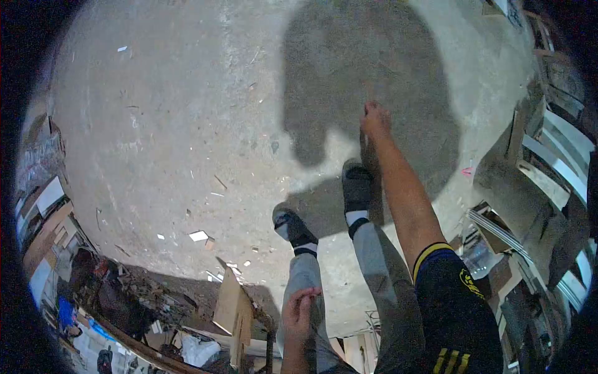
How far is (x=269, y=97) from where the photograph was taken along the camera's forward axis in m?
0.548

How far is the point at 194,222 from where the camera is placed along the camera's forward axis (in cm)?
80.7

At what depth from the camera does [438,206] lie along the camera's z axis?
0.820 metres

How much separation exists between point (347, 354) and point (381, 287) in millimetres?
2282

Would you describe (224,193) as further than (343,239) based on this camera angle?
No

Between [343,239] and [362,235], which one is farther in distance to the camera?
[343,239]

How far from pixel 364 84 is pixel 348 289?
1253 millimetres

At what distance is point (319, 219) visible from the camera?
2.611 feet

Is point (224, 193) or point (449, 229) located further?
point (449, 229)

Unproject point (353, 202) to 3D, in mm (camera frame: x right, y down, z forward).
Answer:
(168, 33, 730)

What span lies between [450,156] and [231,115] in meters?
0.894

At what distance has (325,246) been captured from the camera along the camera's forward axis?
35.67 inches

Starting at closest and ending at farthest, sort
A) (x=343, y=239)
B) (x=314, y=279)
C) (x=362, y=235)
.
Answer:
(x=362, y=235) → (x=314, y=279) → (x=343, y=239)

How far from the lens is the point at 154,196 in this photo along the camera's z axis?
0.709 meters

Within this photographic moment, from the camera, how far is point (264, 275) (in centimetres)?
104.8

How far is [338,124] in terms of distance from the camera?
594mm

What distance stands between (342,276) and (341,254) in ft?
0.827

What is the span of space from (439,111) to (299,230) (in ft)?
2.518

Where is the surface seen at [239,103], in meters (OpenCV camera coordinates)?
(-0.229, -0.293, 0.548)

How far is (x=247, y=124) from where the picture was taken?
58.6cm

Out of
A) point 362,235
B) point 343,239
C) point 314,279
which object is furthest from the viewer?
point 343,239

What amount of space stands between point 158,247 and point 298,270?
95.3 centimetres

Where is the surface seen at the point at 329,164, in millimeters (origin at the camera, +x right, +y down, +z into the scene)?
(72, -102, 673)
